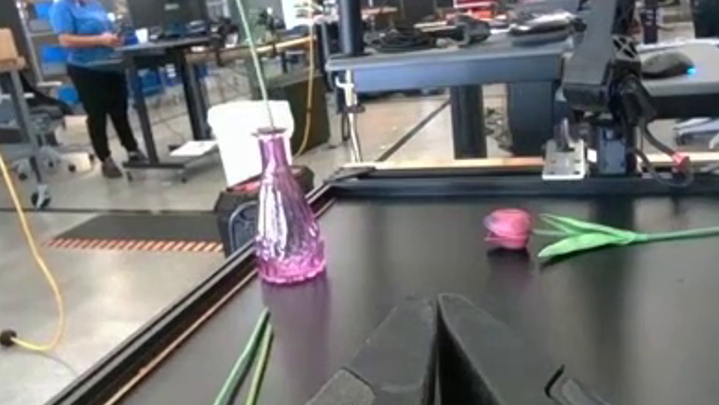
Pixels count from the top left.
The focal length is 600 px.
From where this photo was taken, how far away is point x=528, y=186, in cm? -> approx. 73.1 cm
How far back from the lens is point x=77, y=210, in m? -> approx. 3.953 m
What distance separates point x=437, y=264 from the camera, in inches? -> approx. 22.9 in
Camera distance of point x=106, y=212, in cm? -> approx. 383.3 cm
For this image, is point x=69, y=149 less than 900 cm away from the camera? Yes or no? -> yes
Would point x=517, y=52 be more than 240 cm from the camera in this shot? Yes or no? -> no
